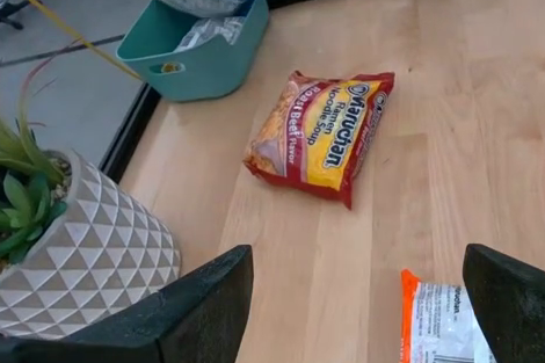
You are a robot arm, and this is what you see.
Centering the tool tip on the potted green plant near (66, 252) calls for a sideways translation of 17.4 centimetres to the left.
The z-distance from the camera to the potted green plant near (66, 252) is 23.3 centimetres.
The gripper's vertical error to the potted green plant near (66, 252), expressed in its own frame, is 5.4 centimetres down.
